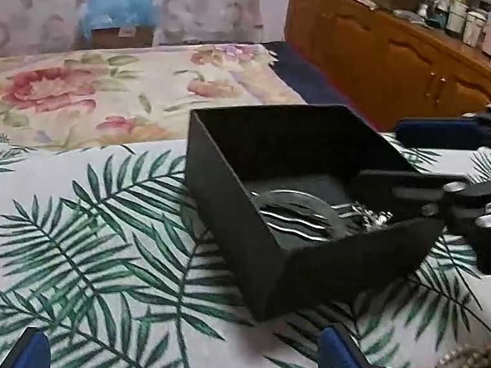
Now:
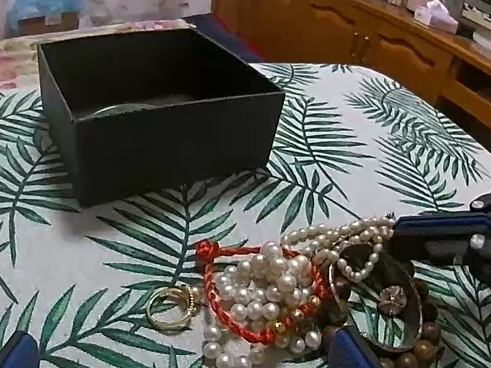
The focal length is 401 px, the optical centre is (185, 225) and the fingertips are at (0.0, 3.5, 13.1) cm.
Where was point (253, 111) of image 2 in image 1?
[426, 230]
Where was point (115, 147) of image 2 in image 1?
[311, 271]
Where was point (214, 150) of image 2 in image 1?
[388, 268]
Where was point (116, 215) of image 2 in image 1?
[292, 332]
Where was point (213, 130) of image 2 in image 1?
[393, 249]
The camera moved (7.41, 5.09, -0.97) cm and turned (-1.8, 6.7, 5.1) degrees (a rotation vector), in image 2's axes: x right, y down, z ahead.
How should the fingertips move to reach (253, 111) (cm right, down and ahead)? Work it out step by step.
In image 1: (426, 230)
Lens distortion: too large to triangulate
Depth ≈ 22.2 cm
Right of the camera ≈ 3.9 cm
Down from the camera ≈ -6.6 cm
Offset = (right, down, depth) - fingertips = (3.9, -6.6, 22.2) - (0.0, 3.5, 13.1) = (3.9, -10.1, 9.1) cm
Between the fingers? no
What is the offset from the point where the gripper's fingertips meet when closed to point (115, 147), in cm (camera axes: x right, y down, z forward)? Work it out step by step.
In image 1: (311, 271)
Lens distortion: small
With the camera's turn undone = (311, 271) rotated by (1.8, -6.7, -5.1) degrees = (264, 248)
Disparity in x = 264 - 115 = 149 px
Pixels from centre = 264 - 185 = 79 px
Depth = (focal length × move right - pixels from centre × move ahead) / disparity = (401 × 7.41 - 79 × (-0.97)) / 149 = (2971.41 - (-76.63)) / 149 = 3048.04 / 149 = 20.5 cm
Right of the camera ≈ -3.7 cm
Down from the camera ≈ -4.1 cm
Offset = (right, down, depth) - fingertips = (-3.7, -4.1, 20.5) - (0.0, 3.5, 13.1) = (-3.7, -7.6, 7.4) cm
Between the fingers? no
